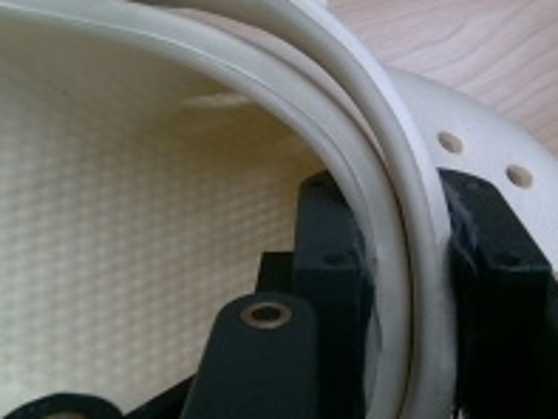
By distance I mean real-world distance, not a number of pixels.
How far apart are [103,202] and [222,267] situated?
0.104 ft

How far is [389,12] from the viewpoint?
0.769ft

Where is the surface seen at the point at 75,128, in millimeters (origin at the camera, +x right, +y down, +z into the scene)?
(-44, -17, 137)

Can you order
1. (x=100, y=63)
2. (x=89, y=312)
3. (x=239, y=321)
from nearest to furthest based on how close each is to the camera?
(x=239, y=321) < (x=100, y=63) < (x=89, y=312)

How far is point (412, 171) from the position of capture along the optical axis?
9.0cm

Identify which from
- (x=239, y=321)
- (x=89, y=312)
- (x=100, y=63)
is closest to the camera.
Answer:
(x=239, y=321)

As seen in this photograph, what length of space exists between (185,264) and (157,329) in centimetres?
1.7

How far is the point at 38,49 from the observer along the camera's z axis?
11.6 centimetres

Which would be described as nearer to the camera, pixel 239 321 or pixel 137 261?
pixel 239 321

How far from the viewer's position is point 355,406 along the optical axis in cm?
8.3

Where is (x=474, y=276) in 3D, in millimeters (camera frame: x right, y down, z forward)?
(26, 9, 81)

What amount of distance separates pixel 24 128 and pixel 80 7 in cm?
5.0

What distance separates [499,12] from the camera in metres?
0.244

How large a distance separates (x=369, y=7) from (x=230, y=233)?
125mm

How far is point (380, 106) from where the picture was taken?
0.091 meters

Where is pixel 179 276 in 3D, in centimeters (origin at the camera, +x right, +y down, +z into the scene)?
(-2.3, 1.6, 15.0)

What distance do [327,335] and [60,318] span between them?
0.081 m

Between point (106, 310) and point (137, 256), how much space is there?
0.014 metres

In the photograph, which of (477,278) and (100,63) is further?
(100,63)

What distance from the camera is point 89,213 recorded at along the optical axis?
146 mm

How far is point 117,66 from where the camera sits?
0.398ft

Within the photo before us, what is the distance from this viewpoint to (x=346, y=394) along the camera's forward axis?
0.270 ft

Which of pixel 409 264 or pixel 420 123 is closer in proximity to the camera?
pixel 409 264
